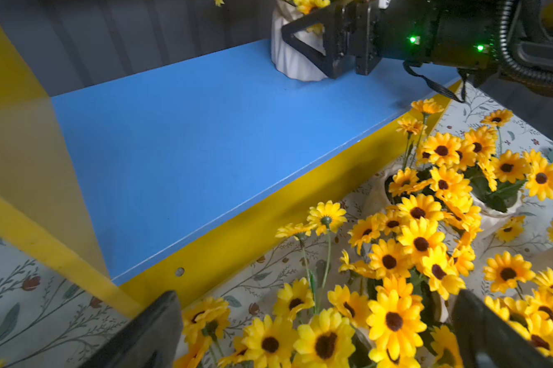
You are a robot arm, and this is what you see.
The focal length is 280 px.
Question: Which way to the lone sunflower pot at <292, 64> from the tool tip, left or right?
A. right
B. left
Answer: B. left

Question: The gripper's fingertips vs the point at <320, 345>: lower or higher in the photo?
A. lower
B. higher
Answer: B. higher

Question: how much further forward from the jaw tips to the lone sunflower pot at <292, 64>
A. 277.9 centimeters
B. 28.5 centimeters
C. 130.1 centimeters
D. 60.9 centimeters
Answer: B. 28.5 centimeters

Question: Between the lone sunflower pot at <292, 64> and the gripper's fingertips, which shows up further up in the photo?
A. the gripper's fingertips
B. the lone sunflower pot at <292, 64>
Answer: B. the lone sunflower pot at <292, 64>

